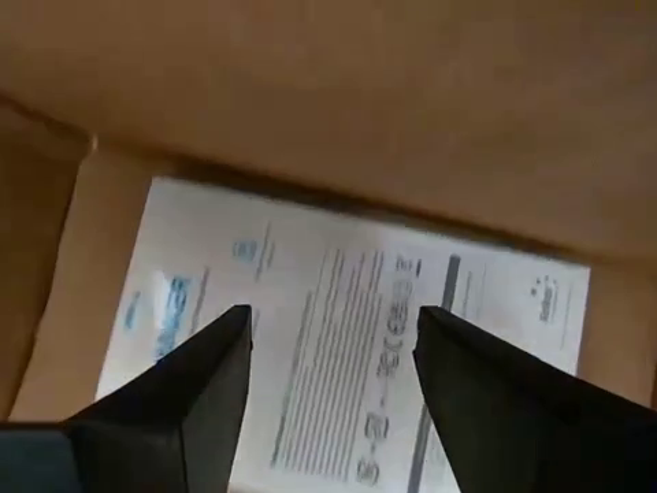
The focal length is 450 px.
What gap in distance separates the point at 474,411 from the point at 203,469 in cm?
4.7

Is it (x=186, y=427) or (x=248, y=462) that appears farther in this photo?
(x=248, y=462)

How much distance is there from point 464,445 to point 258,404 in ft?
0.255

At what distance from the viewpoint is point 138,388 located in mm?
64

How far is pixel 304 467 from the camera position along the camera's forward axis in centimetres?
14.5

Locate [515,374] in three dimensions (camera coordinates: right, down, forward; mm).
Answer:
(29, 20, 71)

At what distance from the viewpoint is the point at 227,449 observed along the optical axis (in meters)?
0.080

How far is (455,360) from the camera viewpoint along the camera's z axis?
85 millimetres

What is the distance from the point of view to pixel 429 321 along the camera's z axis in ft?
0.320

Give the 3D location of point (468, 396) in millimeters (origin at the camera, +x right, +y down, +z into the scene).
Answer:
(25, 27, 81)

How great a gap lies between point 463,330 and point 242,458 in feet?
0.306

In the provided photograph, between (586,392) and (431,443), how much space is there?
9.1cm

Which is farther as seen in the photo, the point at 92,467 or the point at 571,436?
the point at 571,436

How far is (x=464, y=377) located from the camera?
82 mm

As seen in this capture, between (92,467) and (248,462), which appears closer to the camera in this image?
(92,467)

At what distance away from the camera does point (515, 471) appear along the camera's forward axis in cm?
6.8

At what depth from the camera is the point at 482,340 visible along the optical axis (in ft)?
0.279
